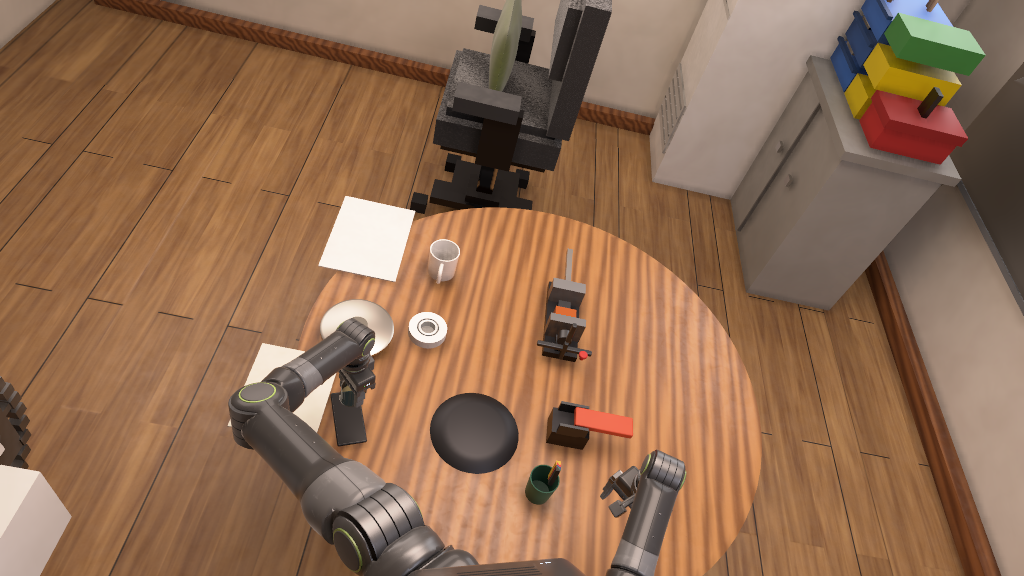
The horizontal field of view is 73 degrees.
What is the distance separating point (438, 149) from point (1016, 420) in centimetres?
275.5

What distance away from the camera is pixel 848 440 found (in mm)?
2892

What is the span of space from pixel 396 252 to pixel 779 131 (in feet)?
7.216

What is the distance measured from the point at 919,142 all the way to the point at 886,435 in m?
1.228

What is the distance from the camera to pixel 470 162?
133.96 inches

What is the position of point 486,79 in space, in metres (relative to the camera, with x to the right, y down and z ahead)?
(-0.105, -0.859, 2.843)

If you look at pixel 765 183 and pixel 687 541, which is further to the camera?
pixel 765 183

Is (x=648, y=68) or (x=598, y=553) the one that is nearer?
(x=598, y=553)

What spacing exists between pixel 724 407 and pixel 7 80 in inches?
137.45

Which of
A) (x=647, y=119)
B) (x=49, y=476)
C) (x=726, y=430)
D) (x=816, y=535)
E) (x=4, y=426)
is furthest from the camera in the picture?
(x=647, y=119)

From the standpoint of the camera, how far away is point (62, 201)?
2851mm

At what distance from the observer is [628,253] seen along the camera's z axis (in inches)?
88.70

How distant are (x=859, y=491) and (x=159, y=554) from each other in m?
2.531

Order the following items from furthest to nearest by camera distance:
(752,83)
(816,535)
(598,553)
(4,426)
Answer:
(752,83) > (816,535) > (598,553) > (4,426)

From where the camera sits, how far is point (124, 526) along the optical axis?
210.9 centimetres

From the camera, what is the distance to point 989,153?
9.650 ft

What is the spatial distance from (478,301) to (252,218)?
148.3cm

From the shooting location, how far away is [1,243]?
2.662 meters

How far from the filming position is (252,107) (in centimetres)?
347.0

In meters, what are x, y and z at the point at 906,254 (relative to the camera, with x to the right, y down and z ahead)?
(1.966, -0.167, 3.437)

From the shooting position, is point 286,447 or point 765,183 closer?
point 286,447

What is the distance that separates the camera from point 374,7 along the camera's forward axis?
12.104 feet

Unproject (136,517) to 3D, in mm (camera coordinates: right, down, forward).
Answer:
(-1161, 710, 2133)
